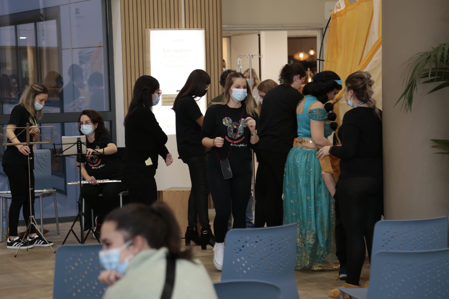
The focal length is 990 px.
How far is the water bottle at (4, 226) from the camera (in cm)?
1223.2
